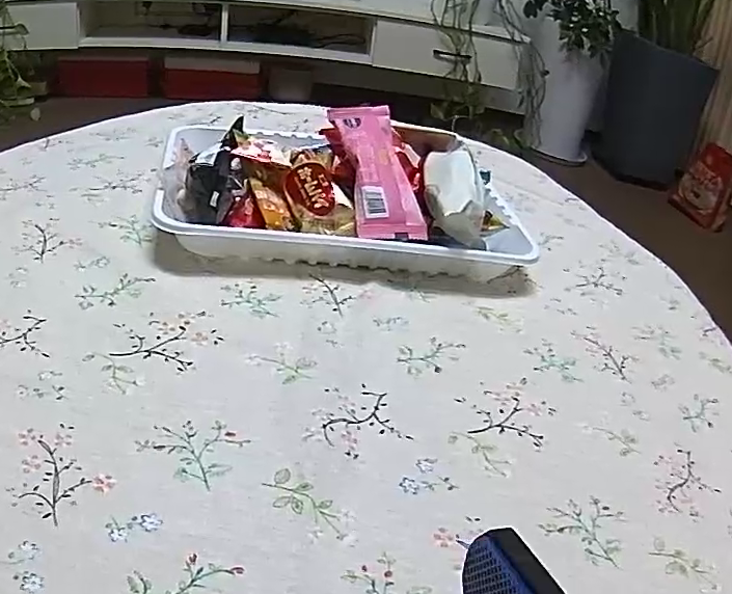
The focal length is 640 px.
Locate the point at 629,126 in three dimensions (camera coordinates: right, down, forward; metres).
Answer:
(1.000, -0.625, 2.179)

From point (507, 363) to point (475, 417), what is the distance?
2.17 inches

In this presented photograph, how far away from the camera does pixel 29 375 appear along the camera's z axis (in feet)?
0.990

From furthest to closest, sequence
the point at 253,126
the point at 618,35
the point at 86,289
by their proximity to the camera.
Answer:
the point at 618,35, the point at 253,126, the point at 86,289

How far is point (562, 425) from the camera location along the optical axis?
346 millimetres

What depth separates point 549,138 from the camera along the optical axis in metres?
2.257

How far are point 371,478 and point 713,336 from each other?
1.042ft

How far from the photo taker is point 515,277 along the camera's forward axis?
0.464 meters

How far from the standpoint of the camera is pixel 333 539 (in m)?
0.261

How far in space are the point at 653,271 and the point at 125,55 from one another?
1997mm

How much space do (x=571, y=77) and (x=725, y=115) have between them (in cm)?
74.8

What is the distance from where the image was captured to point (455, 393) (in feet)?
1.166

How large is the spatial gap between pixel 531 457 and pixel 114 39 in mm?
2077

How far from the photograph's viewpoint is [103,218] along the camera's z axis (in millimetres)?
448

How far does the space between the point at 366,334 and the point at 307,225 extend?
9.4 cm

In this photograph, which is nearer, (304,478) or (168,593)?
(168,593)

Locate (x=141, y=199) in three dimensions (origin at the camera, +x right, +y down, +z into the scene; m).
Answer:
(-0.174, -0.079, 0.481)

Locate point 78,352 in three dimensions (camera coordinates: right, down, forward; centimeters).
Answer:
(-15.6, 2.9, 32.4)

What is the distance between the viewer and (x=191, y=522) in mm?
250

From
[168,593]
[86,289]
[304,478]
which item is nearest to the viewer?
[168,593]

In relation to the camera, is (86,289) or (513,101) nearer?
(86,289)

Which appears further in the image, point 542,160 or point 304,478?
point 542,160

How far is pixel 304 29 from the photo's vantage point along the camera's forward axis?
2144mm
